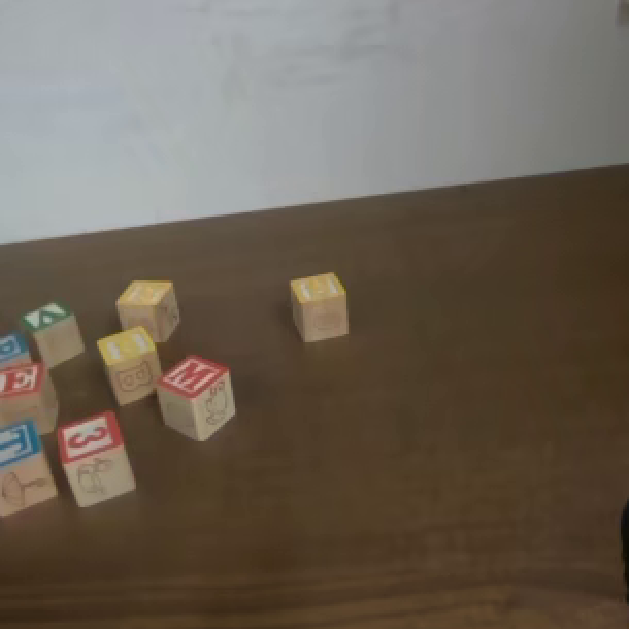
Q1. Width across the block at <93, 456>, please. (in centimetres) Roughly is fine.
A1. 3 centimeters

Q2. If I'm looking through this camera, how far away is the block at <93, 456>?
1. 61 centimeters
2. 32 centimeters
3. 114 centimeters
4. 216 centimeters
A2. 2.

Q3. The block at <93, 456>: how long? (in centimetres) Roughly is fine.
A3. 4 centimeters

